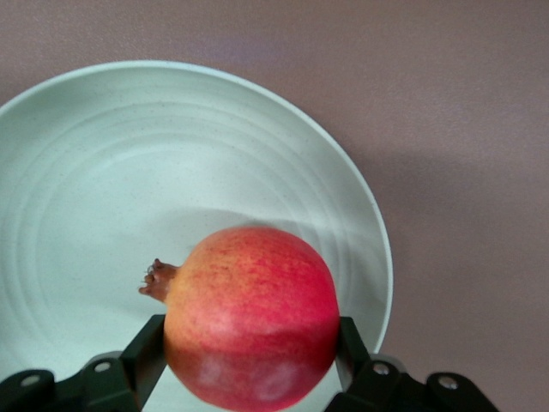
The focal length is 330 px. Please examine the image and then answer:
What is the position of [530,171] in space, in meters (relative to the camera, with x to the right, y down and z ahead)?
(0.141, -0.020, 0.182)

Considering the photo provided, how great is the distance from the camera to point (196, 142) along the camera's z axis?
16.7 cm

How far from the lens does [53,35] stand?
0.157 m

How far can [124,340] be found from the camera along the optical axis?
0.637ft

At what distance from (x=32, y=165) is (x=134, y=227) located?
0.183 feet

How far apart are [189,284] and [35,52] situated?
13.8 cm

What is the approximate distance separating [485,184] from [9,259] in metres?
0.259

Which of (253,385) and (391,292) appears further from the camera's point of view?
(391,292)

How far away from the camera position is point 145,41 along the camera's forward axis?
15.9 cm

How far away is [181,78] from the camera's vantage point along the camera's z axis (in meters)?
0.146

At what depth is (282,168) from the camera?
6.67 inches

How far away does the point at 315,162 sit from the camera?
16.3cm

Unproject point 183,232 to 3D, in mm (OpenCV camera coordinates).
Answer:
(-51, 13, 179)

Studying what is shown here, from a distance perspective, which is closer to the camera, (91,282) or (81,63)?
(81,63)

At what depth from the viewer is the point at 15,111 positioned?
140 millimetres

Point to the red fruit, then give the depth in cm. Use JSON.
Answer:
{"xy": [250, 324], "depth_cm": 11.1}

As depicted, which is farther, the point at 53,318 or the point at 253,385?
the point at 53,318

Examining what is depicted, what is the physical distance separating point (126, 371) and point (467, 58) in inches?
8.11
